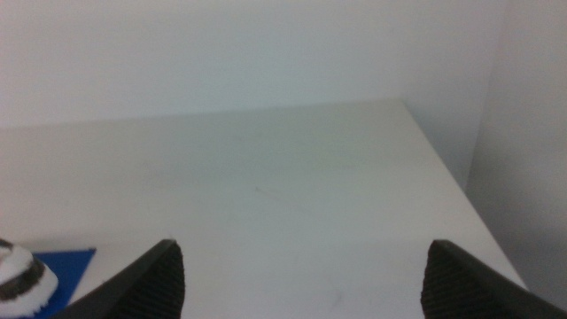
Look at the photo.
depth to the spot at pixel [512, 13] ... 0.586 m
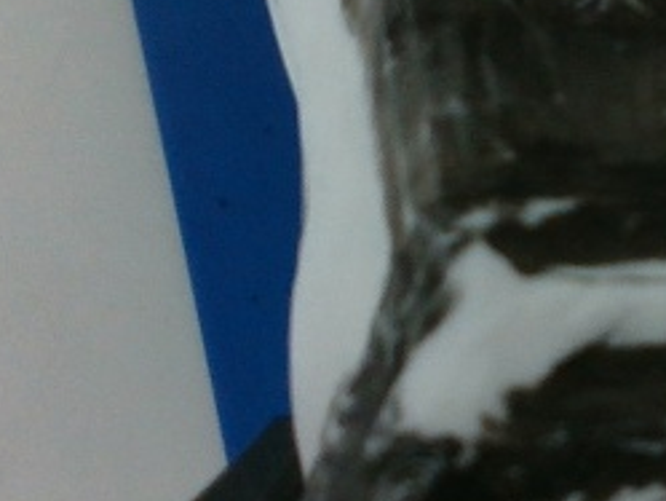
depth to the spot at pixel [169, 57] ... 0.152 m
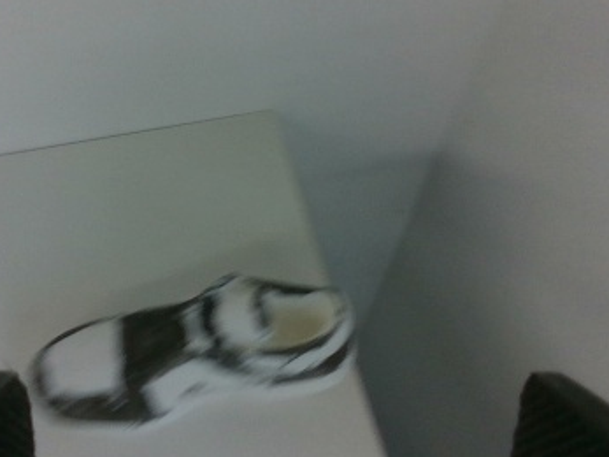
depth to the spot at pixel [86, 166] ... 0.494 m
